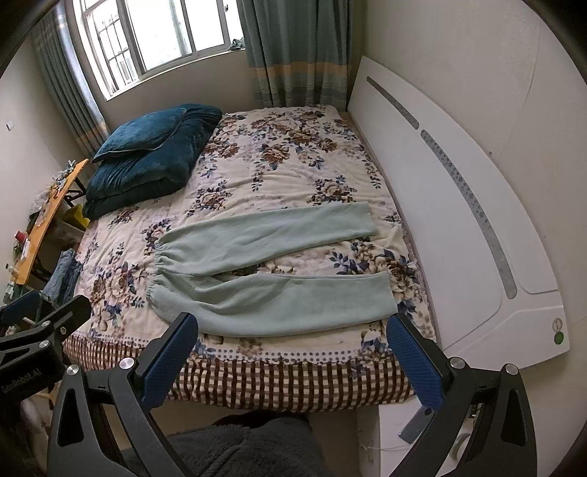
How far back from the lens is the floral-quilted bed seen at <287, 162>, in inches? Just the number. 43.6
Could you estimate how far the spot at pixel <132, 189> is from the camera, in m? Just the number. 1.019
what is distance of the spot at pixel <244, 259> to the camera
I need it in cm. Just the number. 82.0
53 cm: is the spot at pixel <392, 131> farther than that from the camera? Yes.
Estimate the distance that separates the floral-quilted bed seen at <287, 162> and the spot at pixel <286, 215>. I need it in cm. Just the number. 35.8
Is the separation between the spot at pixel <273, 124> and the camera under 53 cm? No.
